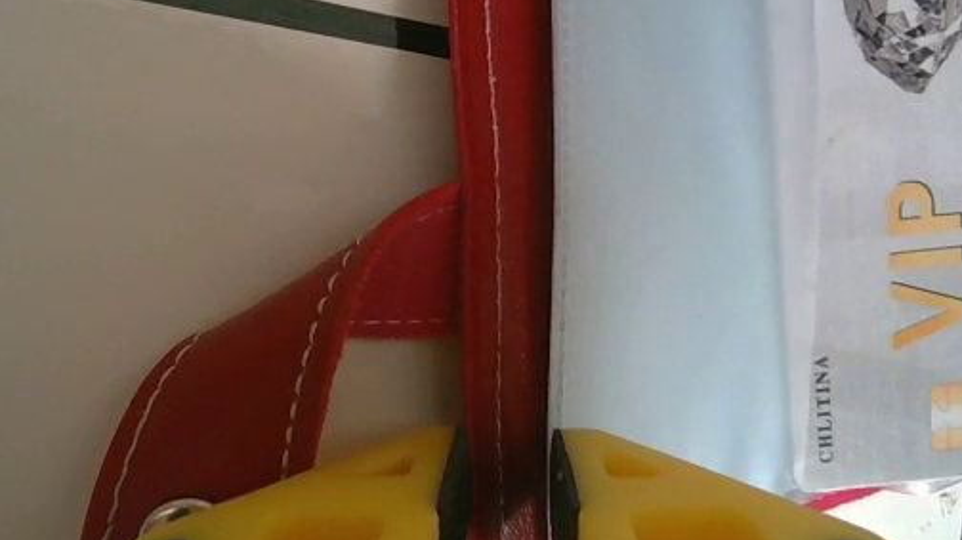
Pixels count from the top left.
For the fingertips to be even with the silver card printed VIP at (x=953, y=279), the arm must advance 3.0 cm.
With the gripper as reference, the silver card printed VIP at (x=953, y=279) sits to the right.
